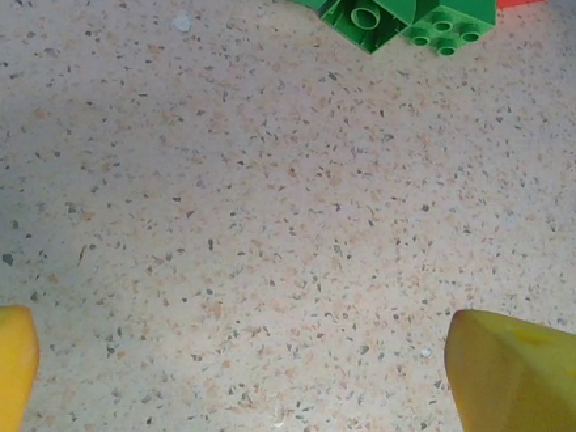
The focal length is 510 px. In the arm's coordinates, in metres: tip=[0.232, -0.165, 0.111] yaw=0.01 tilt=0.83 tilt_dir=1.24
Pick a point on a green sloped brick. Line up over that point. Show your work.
Green sloped brick: pixel (373, 7)
Going straight down, the gripper lands at: (145, 321)
Gap right in the image ≈ 0.088 m
Gap up in the image ≈ 0.132 m
Image right, in the arm's axes = (cos(yaw), sin(yaw)) = (cos(0.01), sin(0.01)) = (1.000, 0.010)
Image up, in the arm's axes = (-sin(yaw), cos(yaw)) = (-0.010, 1.000)
Move = gap right × image right + gap up × image up = 0.088 × (1.000, 0.010) + 0.132 × (-0.010, 1.000) = (0.087, 0.133) m
New position = tip + move = (0.232, -0.165) + (0.087, 0.133) = (0.319, -0.032) m
Length of the move = √(0.087² + 0.133²) = 0.159 m
Lined up before the move (within 0.02 m)? 0.159 ≥ 0.02, so no
